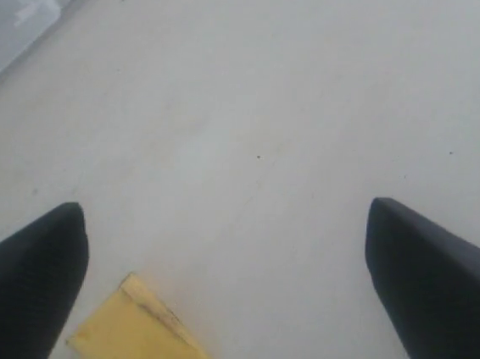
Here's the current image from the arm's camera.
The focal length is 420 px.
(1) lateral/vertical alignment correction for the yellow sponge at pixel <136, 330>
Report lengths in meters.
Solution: 0.045 meters to the left / 0.084 meters down
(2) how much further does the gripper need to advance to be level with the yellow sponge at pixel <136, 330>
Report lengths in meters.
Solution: approx. 0.053 meters
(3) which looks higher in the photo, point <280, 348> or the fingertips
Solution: the fingertips
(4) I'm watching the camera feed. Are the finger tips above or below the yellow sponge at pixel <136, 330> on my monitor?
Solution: above
